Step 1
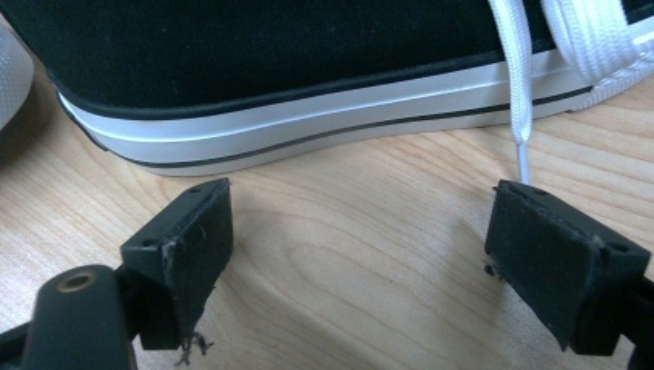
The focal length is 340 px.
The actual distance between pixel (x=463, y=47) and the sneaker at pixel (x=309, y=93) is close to 5.4 cm.
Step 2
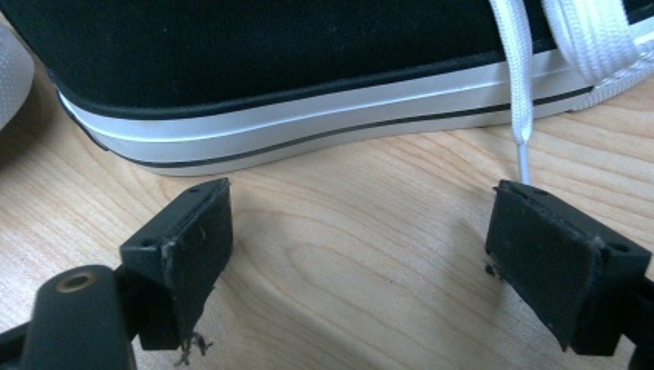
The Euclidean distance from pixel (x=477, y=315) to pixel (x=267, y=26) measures 11.9 cm.
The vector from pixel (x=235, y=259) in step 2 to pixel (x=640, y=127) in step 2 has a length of 18.1 cm.
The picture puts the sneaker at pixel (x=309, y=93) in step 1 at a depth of 11.7 cm.
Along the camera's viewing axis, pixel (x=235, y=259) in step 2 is 13.1 cm out.
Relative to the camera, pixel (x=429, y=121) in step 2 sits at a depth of 13.7 cm.
